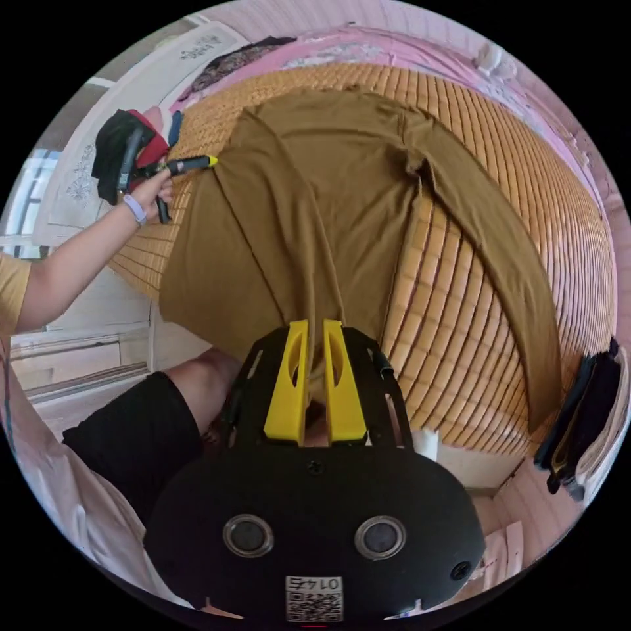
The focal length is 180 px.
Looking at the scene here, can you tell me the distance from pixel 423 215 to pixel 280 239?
22.6cm

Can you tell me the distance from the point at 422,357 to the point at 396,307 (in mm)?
83

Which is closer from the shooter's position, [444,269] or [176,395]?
[444,269]

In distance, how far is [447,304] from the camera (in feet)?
0.735

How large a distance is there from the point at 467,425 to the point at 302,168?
531 mm

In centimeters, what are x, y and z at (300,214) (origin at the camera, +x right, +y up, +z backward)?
(-2.8, 17.2, -26.7)

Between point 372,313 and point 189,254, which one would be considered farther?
point 189,254

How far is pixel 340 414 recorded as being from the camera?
6.4 centimetres

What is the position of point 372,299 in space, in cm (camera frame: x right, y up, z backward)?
(7.6, 3.2, -25.0)

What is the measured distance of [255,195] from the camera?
0.934 ft

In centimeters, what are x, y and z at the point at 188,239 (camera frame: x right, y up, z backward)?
(-29.6, 18.8, -33.5)

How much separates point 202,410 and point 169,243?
0.429 meters

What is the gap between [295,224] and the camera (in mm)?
270

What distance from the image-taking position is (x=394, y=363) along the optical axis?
24.9cm

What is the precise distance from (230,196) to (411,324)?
40.6cm

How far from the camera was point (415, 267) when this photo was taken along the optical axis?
0.760 feet

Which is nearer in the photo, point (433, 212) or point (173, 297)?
point (433, 212)

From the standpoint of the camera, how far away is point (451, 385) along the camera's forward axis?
22.9 cm

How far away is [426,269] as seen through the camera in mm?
227

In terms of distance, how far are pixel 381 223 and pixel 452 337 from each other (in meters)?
0.195

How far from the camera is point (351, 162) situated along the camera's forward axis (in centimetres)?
23.9
